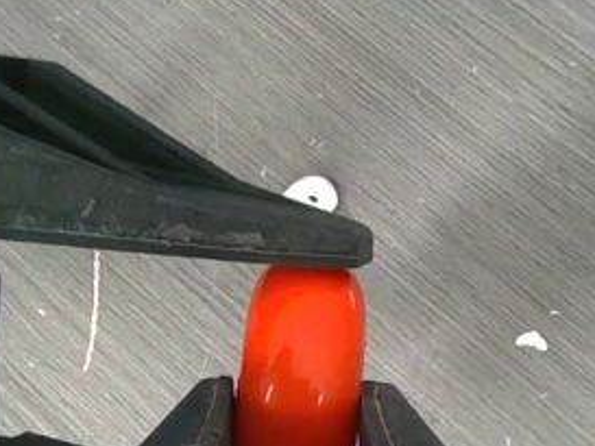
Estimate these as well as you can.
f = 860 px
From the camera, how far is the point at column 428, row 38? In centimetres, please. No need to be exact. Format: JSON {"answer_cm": 31}
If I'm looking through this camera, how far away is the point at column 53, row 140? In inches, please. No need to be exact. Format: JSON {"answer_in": 6}
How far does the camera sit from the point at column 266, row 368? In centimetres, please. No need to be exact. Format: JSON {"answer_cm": 13}
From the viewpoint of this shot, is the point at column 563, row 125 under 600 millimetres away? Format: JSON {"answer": true}
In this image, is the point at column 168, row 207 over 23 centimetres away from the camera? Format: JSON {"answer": false}
